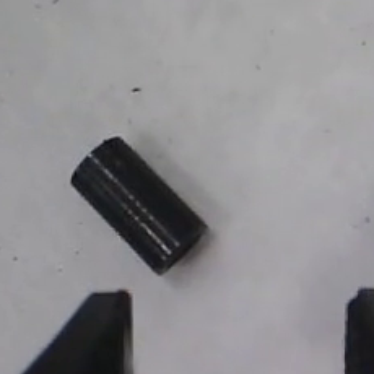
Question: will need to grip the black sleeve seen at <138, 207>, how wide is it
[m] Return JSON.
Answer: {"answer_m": 0.017}

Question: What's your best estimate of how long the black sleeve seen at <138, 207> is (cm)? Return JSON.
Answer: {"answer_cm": 3.6}

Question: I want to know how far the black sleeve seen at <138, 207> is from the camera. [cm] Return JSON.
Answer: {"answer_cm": 19.9}

